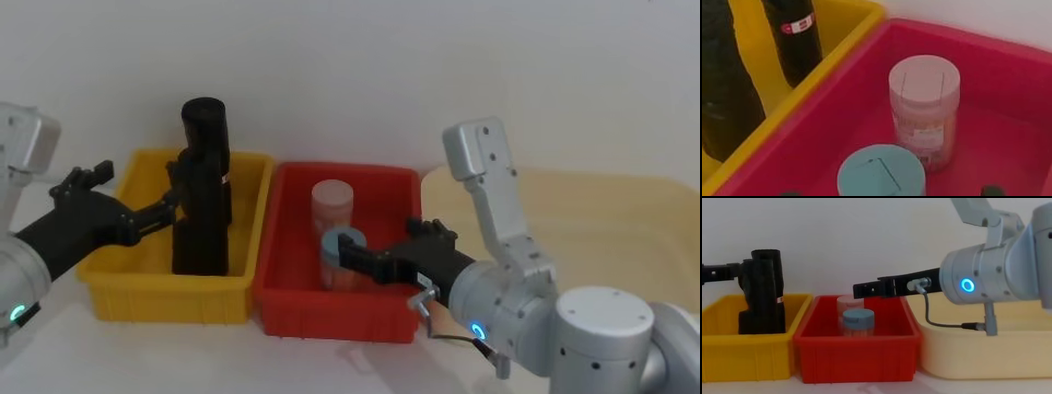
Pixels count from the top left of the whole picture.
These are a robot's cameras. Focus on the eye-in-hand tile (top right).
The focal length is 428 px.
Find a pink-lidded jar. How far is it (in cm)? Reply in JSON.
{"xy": [923, 106], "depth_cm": 28.4}
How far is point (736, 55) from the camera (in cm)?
29.8
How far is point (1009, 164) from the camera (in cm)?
33.3
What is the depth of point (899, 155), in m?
0.25
